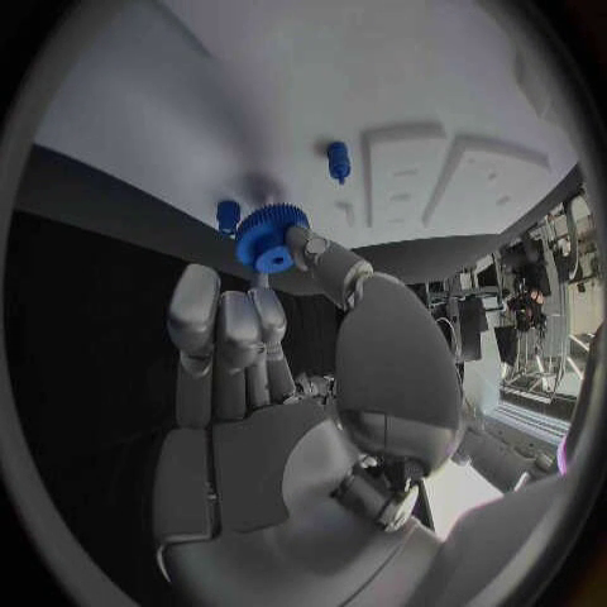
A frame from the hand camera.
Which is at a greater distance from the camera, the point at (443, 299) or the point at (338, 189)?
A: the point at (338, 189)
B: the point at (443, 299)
B

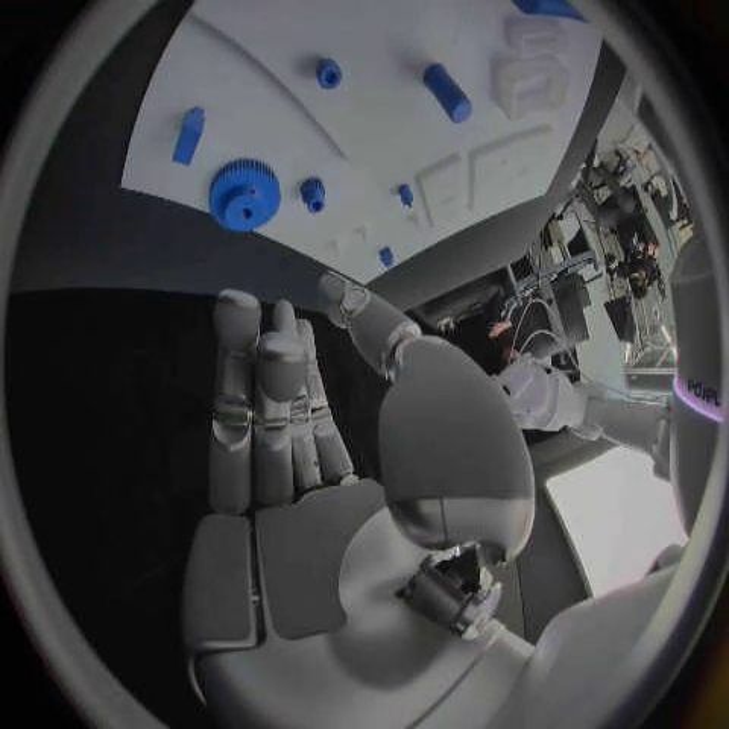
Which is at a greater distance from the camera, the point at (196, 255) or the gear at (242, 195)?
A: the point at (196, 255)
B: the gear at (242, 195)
A

